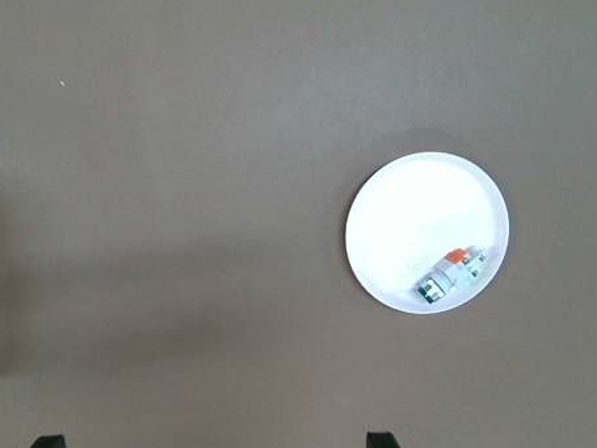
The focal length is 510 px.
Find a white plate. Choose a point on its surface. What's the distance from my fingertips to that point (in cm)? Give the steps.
Where the fingertips would meet: pixel (216, 443), depth ≈ 16.4 cm
White plate: pixel (428, 204), depth ≈ 57.9 cm
Ahead = object depth - fingertip depth = 57.9 - 16.4 = 41.5 cm
Right of the fingertips ≈ 21.5 cm
Down from the fingertips ≈ -12.1 cm
Total distance = sqrt(ahead^2 + right^2 + down^2) = sqrt(41.5^2 + 21.5^2 + (-12.1)^2) = 48.3 cm
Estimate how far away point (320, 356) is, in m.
0.621
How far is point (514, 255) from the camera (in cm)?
59.1
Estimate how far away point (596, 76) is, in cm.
55.2
